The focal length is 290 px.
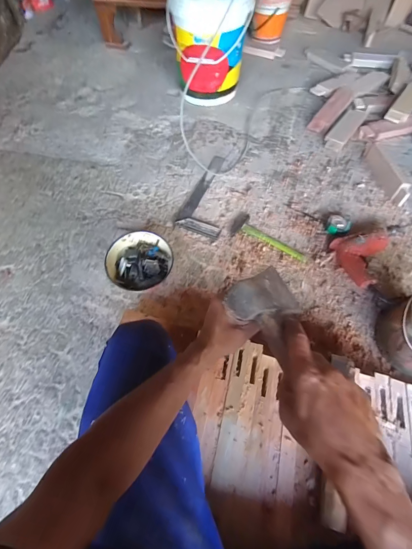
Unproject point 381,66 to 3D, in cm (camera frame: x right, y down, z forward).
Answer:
(81.2, -97.1, 136.2)

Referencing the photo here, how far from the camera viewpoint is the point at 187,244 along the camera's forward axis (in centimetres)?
91.1

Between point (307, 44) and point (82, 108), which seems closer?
point (82, 108)

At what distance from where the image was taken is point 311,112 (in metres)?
1.223

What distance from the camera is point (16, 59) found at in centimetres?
145.8

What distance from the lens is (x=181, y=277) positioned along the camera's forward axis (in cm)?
86.2

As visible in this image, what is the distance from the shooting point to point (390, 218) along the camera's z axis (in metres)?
0.952

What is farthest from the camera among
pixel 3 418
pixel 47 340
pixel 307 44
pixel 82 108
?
pixel 307 44

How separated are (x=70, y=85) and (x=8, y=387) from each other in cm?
138.5

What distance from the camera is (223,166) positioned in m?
1.066

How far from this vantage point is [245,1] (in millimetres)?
988

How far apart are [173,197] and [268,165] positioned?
0.372m

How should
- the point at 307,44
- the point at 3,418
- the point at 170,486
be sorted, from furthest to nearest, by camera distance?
the point at 307,44
the point at 3,418
the point at 170,486

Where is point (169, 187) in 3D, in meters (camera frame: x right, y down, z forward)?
(-0.133, -0.314, 1.025)

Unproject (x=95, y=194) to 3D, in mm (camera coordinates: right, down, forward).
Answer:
(-397, -291, 1006)

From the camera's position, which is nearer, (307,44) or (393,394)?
(393,394)

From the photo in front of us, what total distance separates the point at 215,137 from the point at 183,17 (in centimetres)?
42.4

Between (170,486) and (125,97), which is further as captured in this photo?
(125,97)

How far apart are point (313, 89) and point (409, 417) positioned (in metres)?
1.322

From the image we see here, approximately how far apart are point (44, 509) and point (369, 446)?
1.014 ft

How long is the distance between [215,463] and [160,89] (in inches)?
58.72

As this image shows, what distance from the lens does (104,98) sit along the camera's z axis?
130.6 centimetres

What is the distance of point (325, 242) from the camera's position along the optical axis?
2.968 feet
